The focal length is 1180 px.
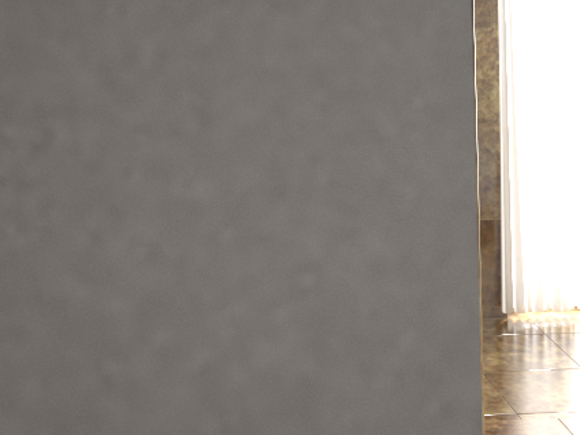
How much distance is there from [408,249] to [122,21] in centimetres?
18

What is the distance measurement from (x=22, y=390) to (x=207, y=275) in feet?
0.34

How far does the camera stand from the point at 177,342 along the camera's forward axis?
2.02ft

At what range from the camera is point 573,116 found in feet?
15.2

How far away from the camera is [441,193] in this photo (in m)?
0.62

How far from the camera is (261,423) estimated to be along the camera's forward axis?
0.63m

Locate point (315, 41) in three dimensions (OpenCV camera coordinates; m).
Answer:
(0.01, -0.08, 0.59)

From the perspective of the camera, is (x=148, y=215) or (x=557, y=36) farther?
(x=557, y=36)

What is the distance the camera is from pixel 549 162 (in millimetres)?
4646

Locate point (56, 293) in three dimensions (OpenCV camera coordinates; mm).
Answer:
(-113, 36, 600)

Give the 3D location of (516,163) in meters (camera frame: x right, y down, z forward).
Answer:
(0.84, -0.21, 4.60)

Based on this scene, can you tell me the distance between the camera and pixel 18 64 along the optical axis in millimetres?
572

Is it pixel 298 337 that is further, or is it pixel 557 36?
pixel 557 36

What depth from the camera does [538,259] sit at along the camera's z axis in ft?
15.4

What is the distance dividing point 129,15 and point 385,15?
13cm

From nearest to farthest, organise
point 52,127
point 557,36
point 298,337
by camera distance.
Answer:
point 52,127 → point 298,337 → point 557,36

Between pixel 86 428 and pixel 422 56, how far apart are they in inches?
9.5

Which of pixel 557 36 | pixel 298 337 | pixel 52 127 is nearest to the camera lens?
pixel 52 127

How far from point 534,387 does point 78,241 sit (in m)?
3.65

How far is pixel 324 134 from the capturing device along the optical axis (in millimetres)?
601

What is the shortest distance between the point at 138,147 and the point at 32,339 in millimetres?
105

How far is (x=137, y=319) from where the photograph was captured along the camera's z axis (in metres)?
0.61
